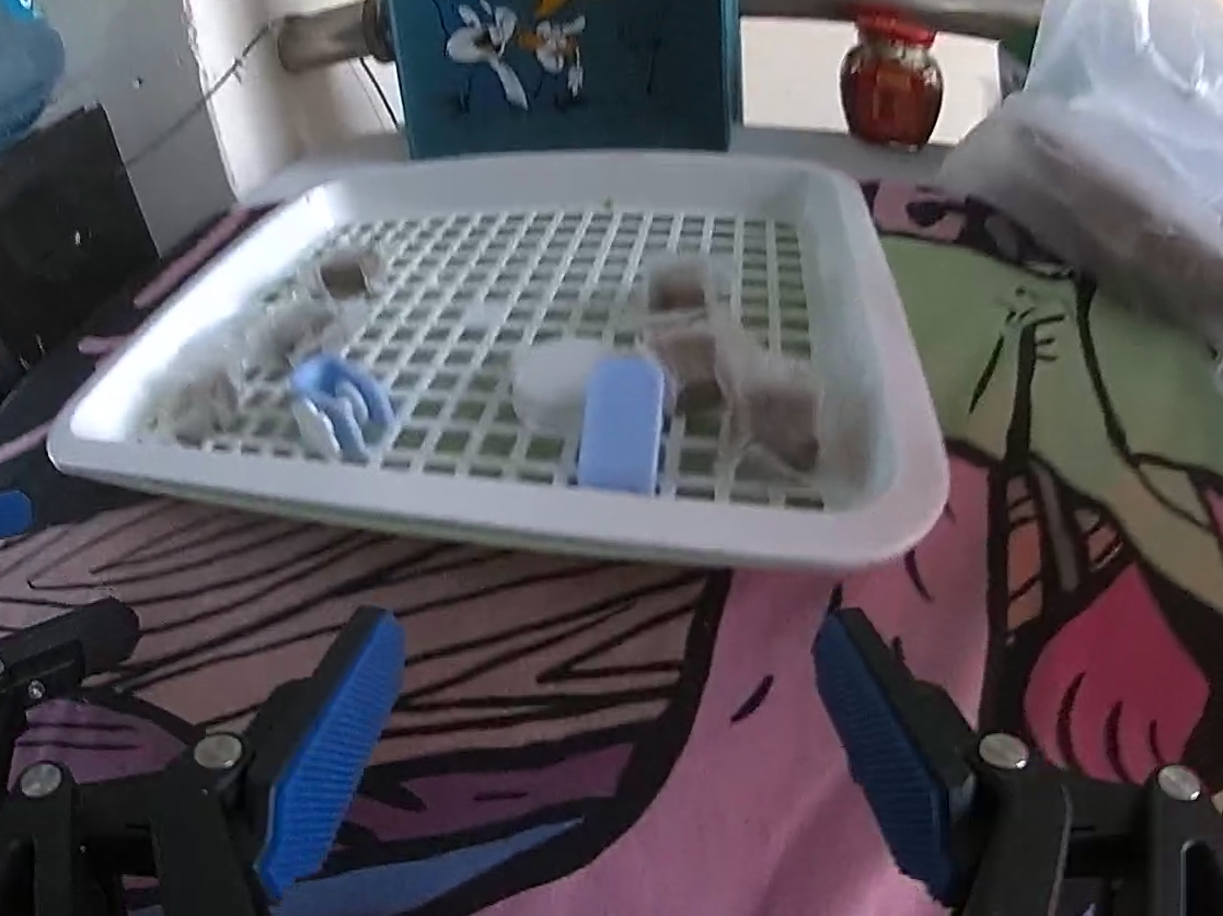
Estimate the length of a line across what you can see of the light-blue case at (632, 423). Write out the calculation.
Real span ≈ 2.2 cm
Edge pixels: (581, 417), (664, 427)
Apparent span = sqrt((664 - 581)^2 + (427 - 417)^2) = 84 px
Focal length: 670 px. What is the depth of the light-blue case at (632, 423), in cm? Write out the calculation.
Distance from the camera = focal length * real span / apparent span = 670 * 2.2 / 84 = 17.5 cm
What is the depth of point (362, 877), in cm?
12.3
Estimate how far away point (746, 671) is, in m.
0.16
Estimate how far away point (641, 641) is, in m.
0.17
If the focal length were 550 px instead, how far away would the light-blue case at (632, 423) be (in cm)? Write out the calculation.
Distance from the camera = focal length * real span / apparent span = 550 * 2.2 / 84 = 14.4 cm
